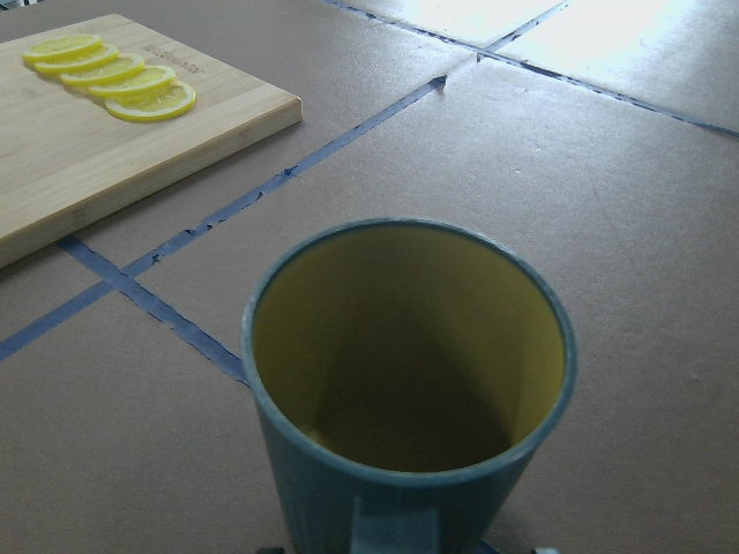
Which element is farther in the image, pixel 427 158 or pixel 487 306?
pixel 427 158

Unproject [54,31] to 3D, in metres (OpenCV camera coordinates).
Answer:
(-0.269, -0.212, 0.455)

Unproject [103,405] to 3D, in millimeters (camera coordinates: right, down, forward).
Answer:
(-109, 51, 219)

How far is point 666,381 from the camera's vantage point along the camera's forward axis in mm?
241

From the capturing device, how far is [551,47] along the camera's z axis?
20.49 inches

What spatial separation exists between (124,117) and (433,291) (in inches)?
10.86

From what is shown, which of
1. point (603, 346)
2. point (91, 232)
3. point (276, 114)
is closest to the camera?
point (603, 346)

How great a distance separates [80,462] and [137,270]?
105 millimetres

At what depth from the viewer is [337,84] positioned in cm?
43.9

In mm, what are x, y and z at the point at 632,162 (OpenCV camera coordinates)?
(183, -82, 375)

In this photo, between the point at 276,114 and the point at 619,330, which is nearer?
the point at 619,330

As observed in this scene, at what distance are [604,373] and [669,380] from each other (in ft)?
0.10

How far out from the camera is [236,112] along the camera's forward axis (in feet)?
1.20

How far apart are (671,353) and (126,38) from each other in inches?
18.10

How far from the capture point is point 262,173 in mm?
343

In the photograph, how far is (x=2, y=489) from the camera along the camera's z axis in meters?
0.19

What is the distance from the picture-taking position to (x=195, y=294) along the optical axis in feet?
0.87

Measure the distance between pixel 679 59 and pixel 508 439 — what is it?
0.50 meters

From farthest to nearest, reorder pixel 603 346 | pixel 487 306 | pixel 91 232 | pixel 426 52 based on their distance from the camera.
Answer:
1. pixel 426 52
2. pixel 91 232
3. pixel 603 346
4. pixel 487 306

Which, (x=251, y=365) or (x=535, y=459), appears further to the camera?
(x=535, y=459)

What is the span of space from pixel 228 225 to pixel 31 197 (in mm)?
104

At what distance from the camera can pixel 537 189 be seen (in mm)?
345

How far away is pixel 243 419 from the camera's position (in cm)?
21.8
